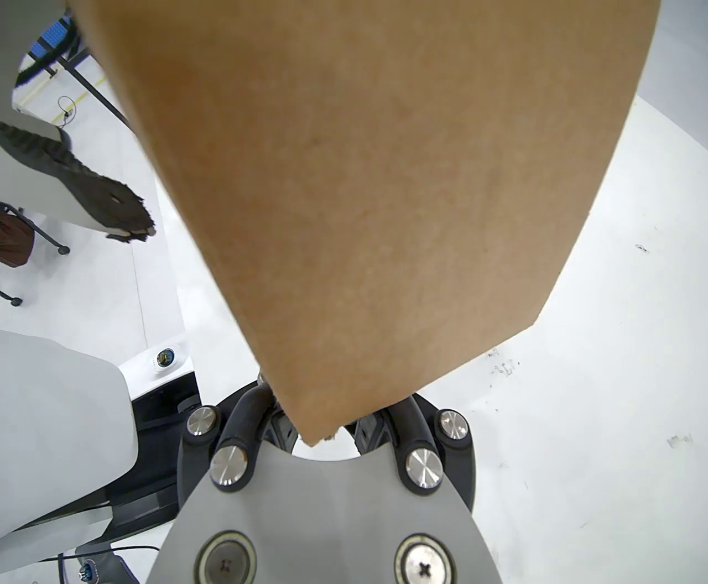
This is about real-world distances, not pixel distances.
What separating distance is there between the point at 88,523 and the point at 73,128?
295.5 cm

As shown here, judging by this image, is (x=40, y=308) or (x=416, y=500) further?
(x=40, y=308)

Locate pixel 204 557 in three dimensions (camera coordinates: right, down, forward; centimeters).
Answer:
(-2.4, 5.1, 4.8)

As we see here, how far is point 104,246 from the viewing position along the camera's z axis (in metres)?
1.36

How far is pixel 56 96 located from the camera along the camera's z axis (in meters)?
2.30

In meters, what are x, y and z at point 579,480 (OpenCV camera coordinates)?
(0.185, 0.145, 0.178)

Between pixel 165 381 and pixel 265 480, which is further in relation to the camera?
pixel 165 381

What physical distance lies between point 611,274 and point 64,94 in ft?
12.77

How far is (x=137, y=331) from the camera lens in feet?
3.65

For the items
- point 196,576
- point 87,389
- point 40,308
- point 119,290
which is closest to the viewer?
point 196,576

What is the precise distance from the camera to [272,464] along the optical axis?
0.06 m

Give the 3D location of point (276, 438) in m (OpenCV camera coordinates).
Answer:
(-0.017, 0.042, 0.074)

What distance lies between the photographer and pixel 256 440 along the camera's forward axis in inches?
2.55

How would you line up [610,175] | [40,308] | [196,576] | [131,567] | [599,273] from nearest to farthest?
[196,576], [599,273], [610,175], [131,567], [40,308]

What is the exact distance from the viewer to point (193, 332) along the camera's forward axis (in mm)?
323

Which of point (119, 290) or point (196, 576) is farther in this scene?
point (119, 290)

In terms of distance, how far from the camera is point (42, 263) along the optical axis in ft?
4.90

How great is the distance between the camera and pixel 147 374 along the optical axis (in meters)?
0.66

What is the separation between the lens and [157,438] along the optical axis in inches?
23.74

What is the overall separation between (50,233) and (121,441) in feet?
6.73

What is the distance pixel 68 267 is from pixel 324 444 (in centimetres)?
186.3

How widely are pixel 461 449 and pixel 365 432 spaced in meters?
0.03

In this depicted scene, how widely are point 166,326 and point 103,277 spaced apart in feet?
1.78
